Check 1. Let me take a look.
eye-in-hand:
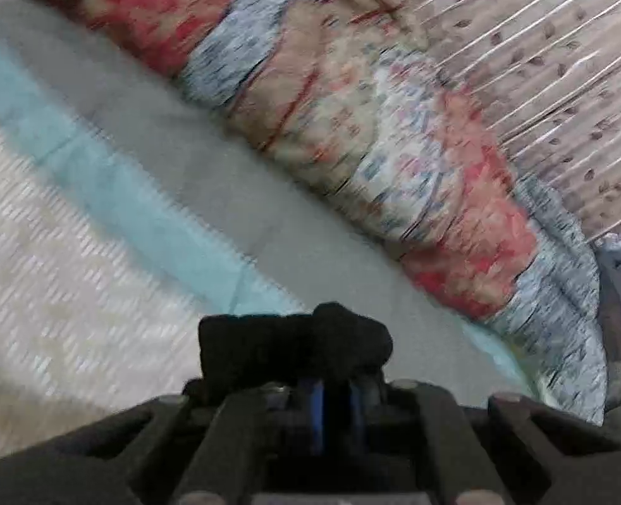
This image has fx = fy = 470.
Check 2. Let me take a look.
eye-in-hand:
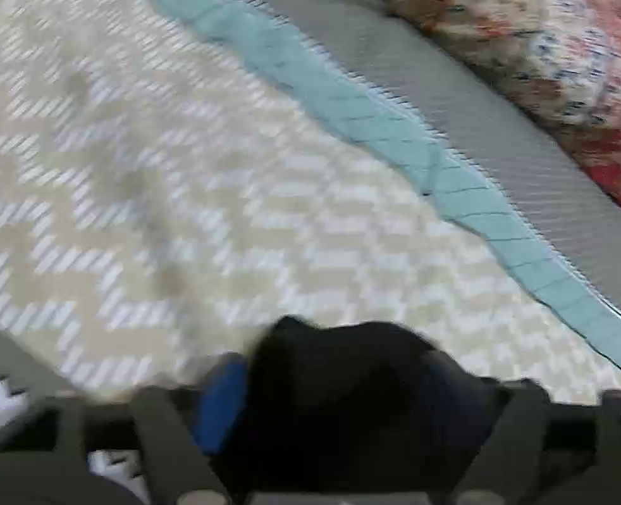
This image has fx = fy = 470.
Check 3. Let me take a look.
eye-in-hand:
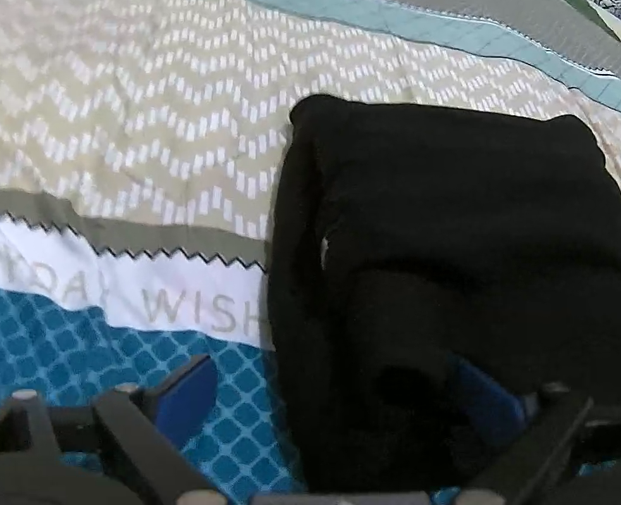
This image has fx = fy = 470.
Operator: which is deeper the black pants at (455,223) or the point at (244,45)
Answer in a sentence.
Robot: In terms of distance to the camera, between the black pants at (455,223) and the point at (244,45) the larger belongs to the point at (244,45).
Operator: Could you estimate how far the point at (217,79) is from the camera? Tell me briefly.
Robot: The scene depth at the point at (217,79) is 30.1 cm.
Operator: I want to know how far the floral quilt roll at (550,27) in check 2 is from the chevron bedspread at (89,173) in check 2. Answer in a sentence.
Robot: As the crow flies, the floral quilt roll at (550,27) in check 2 to the chevron bedspread at (89,173) in check 2 is 53.1 cm.
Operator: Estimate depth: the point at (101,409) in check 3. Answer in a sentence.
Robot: The distance from the camera to the point at (101,409) in check 3 is 8.7 cm.
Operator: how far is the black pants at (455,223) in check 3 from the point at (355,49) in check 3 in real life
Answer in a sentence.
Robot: As the crow flies, the point at (355,49) in check 3 to the black pants at (455,223) in check 3 is 25.2 cm.
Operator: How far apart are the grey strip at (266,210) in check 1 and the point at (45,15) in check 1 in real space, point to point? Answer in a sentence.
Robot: Measured point to point, the grey strip at (266,210) in check 1 and the point at (45,15) in check 1 are 35.3 cm apart.
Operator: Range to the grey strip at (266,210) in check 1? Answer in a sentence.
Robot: The grey strip at (266,210) in check 1 sits 54.7 cm from the camera.
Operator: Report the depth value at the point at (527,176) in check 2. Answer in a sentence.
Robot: The scene depth at the point at (527,176) in check 2 is 46.9 cm.
